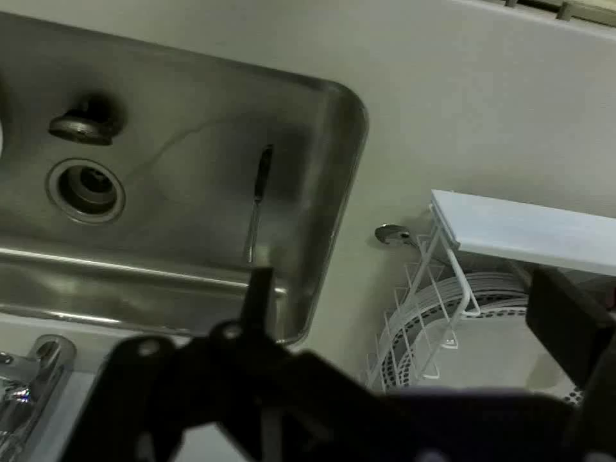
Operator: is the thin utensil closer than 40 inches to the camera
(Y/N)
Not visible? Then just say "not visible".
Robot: Y
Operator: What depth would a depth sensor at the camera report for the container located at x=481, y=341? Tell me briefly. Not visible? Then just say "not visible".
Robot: 22.3 inches from the camera.
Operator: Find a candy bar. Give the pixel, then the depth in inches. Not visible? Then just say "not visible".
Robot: not visible
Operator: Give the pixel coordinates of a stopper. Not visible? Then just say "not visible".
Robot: x=84, y=125
